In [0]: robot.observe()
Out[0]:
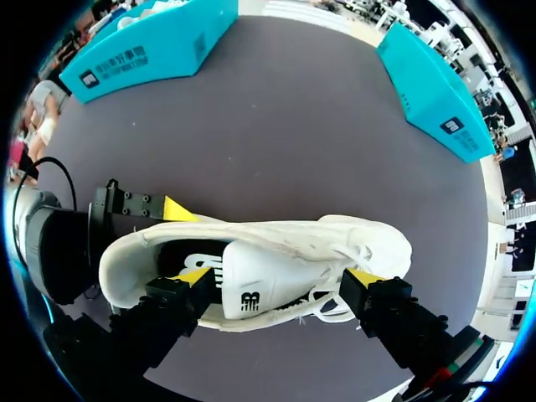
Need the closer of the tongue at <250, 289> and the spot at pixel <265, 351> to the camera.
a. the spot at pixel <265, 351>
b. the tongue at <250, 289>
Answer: b. the tongue at <250, 289>
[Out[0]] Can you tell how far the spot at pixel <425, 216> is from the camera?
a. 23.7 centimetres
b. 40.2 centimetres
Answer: a. 23.7 centimetres
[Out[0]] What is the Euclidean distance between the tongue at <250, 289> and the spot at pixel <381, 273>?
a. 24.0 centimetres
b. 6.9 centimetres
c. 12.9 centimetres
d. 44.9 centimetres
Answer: c. 12.9 centimetres
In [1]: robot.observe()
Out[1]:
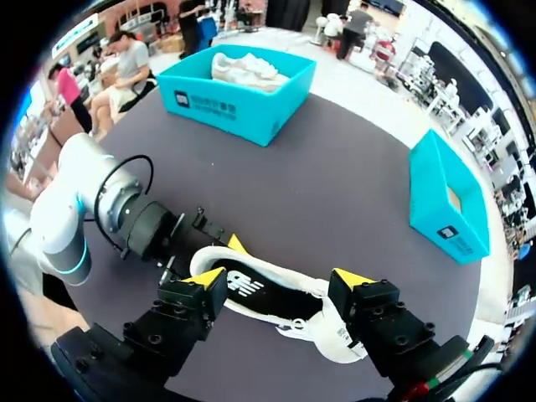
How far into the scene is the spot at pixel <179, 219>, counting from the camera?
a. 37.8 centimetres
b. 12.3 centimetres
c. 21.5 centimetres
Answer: c. 21.5 centimetres
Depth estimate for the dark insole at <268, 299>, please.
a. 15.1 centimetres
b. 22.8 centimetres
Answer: b. 22.8 centimetres
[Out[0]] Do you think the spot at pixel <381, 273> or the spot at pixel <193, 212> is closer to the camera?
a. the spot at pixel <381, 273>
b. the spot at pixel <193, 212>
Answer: a. the spot at pixel <381, 273>
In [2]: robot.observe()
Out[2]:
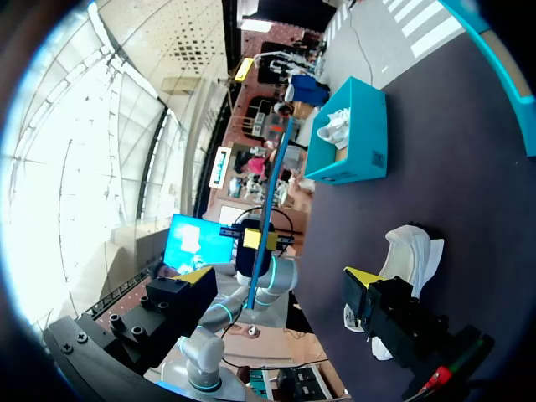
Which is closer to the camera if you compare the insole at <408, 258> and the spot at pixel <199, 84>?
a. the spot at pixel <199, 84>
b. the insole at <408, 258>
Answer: b. the insole at <408, 258>
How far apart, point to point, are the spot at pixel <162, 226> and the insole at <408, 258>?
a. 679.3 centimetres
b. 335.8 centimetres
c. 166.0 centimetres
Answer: a. 679.3 centimetres
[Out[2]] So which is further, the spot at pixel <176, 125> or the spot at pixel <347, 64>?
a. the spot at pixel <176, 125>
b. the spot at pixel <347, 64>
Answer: a. the spot at pixel <176, 125>
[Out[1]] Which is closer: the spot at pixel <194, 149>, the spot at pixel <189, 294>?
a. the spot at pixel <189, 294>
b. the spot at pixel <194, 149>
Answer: a. the spot at pixel <189, 294>
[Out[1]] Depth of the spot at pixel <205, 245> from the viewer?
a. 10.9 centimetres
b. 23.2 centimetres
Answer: b. 23.2 centimetres
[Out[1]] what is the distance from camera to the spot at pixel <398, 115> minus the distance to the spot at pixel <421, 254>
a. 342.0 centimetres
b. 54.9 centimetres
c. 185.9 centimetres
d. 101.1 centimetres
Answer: c. 185.9 centimetres
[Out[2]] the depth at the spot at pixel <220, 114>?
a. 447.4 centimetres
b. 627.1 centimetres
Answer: b. 627.1 centimetres
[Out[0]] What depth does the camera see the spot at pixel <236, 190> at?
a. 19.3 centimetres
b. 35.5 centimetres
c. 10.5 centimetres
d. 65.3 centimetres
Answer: a. 19.3 centimetres
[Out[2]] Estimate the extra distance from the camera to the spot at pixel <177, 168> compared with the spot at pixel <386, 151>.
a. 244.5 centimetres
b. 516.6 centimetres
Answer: b. 516.6 centimetres
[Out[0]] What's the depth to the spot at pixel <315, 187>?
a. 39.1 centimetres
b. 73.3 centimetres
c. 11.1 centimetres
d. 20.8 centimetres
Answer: d. 20.8 centimetres
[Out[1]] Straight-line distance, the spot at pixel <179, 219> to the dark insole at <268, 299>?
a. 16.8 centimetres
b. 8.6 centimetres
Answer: a. 16.8 centimetres
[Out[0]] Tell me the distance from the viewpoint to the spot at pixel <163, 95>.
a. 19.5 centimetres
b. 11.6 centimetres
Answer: a. 19.5 centimetres
